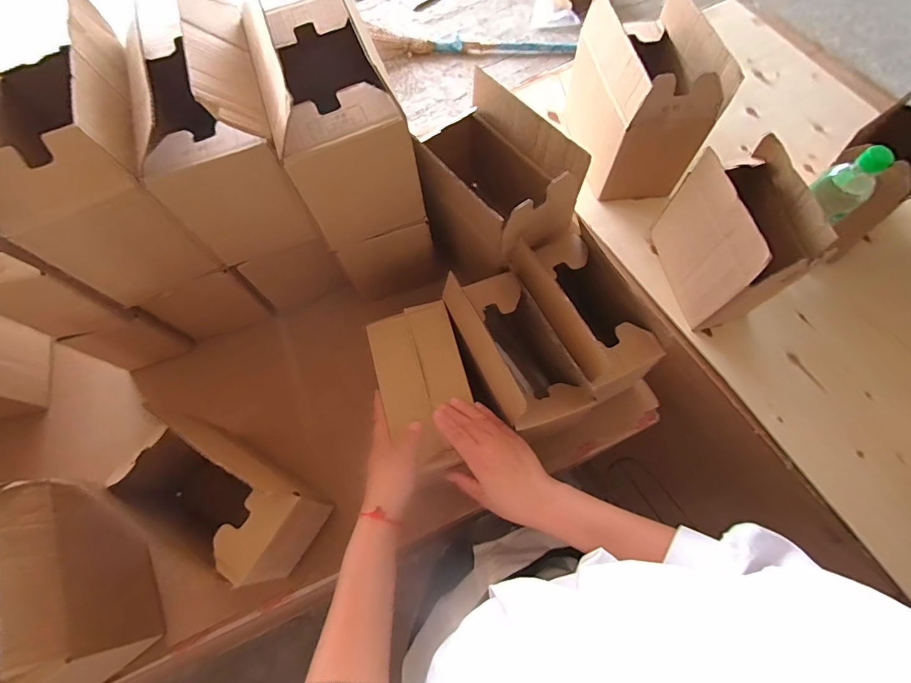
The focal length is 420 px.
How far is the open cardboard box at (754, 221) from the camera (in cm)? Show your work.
Endpoints: (662, 271), (807, 185)
True span: about 24.2 cm
Span in the image = sqrt((807 - 662)^2 + (271 - 185)^2) = 169 px
Distance from the camera = focal length * true span / span in the image = 420 * 24.2 / 169 = 60.1 cm
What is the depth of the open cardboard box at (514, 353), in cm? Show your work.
Endpoints: (449, 273), (556, 430)
True span: about 24.5 cm
Span in the image = sqrt((556 - 449)^2 + (430 - 273)^2) = 190 px
Distance from the camera = focal length * true span / span in the image = 420 * 24.5 / 190 = 54.2 cm
